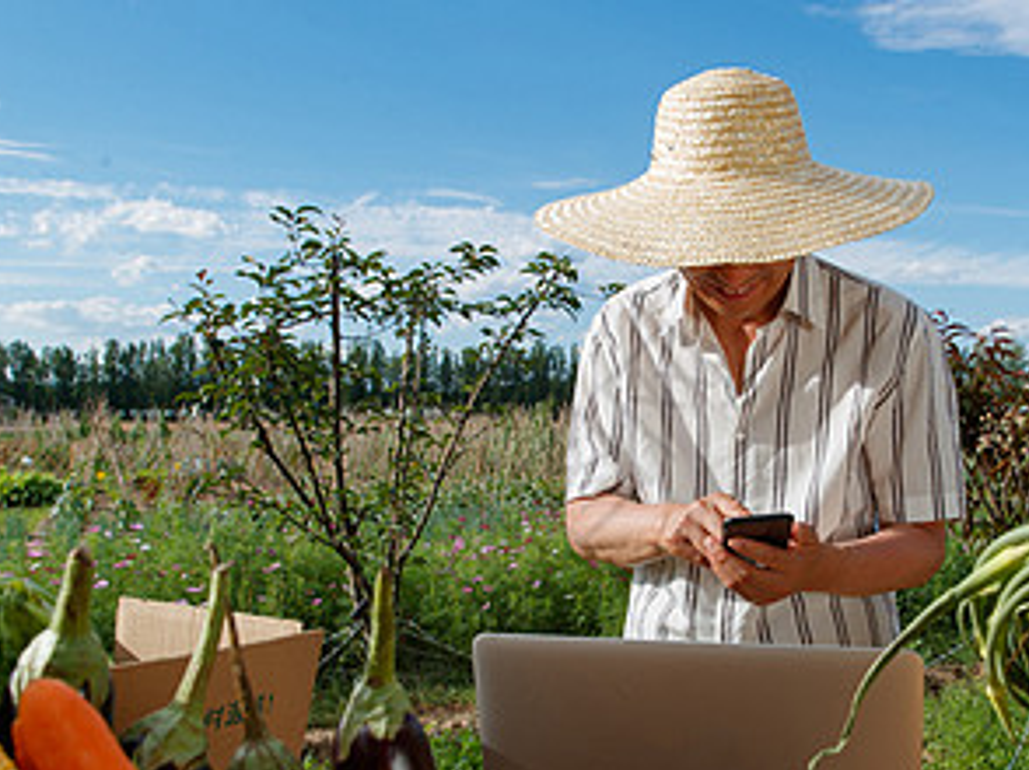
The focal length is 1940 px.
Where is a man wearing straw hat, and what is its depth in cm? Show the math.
Position in the image: (754, 386)
Edges: (712, 71), (796, 638)
Apparent size = √((796 - 712)² + (638 - 71)²) = 573 px
Real size ≈ 65.6 cm
Distance = focal length · real size / apparent size = 1940 · 65.6 / 573 = 222.1 cm
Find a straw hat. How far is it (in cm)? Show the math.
Position in the image: (733, 187)
Edges: (537, 211), (925, 183)
Apparent size = √((925 - 537)² + (211 - 183)²) = 389 px
Real size ≈ 43.3 cm
Distance = focal length · real size / apparent size = 1940 · 43.3 / 389 = 215.9 cm
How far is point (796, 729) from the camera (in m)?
1.502
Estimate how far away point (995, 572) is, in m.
1.248
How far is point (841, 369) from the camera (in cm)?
223.9
